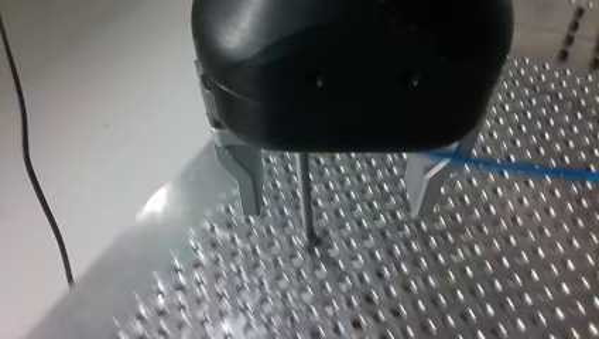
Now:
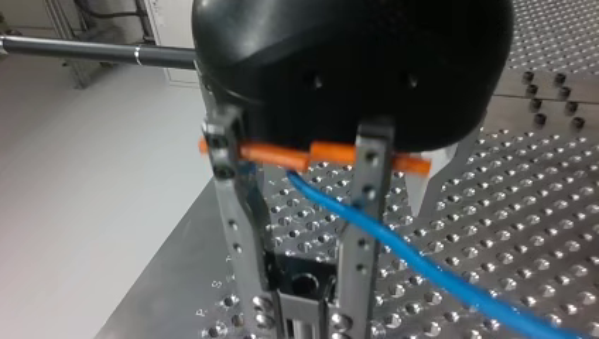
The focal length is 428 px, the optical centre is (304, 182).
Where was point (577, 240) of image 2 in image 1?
[532, 149]
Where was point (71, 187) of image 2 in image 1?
[177, 52]
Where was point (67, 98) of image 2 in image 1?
out of view
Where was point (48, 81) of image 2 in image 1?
out of view
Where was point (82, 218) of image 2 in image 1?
[184, 81]
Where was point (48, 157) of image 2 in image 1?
[160, 21]
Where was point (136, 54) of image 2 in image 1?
out of view
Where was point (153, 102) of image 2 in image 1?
out of view
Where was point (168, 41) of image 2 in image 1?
out of view
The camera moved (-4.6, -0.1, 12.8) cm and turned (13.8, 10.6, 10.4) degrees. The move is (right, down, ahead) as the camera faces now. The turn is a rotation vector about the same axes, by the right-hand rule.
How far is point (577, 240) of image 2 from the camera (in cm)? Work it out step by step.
In image 1: (532, 149)
Lens distortion: small
With the camera's turn undone = (532, 149) rotated by (-13.8, -10.6, -10.4) degrees = (439, 220)
Parallax in x = 439 − 577 = -138 px
Pixels from centre = 439 − 304 = 135 px
Depth = (focal length × move right − pixels from centre × move ahead) / parallax = (428 × (-4.6) − 135 × 12.8) / (-138) = (-1968.8 − 1728) / (-138) = -3696.8 / (-138) = 26.8 cm
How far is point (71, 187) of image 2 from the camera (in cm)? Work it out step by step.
In image 1: (177, 52)
Lens distortion: small
With the camera's turn undone = (177, 52) rotated by (-13.8, -10.6, -10.4) degrees = (78, 186)
Parallax in x = 78 − 71 = 7 px, too small to triangulate
Depth by eye ≈ 147.7 cm
